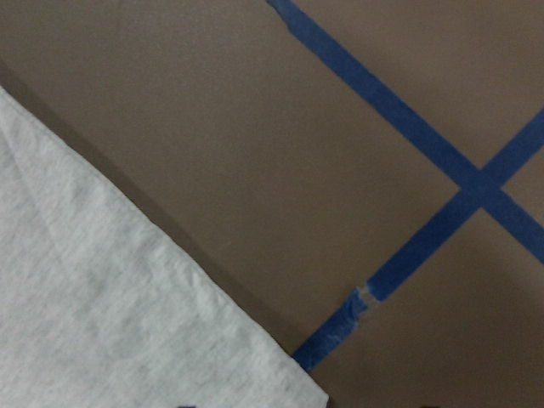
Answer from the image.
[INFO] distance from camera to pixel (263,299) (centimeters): 16.6
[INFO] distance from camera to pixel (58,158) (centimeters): 18.0
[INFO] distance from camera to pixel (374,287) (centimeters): 15.9
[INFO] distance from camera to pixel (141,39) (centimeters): 18.2
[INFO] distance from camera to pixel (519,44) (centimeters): 15.6
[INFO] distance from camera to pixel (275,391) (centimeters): 16.1
